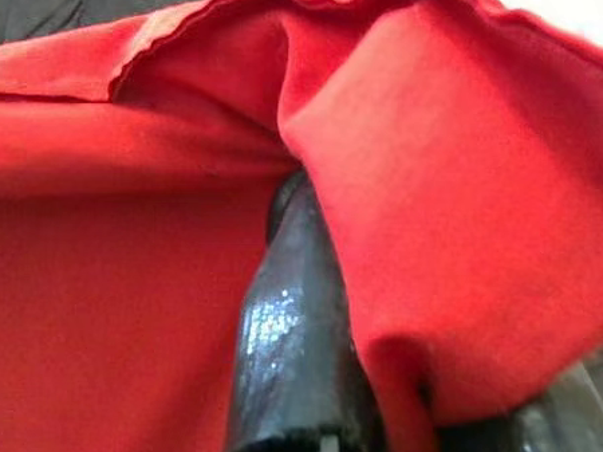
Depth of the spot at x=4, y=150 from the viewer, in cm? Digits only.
8.2
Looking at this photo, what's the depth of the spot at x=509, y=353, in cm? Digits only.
6.9
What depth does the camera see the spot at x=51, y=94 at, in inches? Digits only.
3.2
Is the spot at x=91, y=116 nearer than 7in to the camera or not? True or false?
True.
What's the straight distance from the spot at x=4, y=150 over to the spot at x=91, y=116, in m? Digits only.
0.014
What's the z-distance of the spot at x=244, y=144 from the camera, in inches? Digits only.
3.4
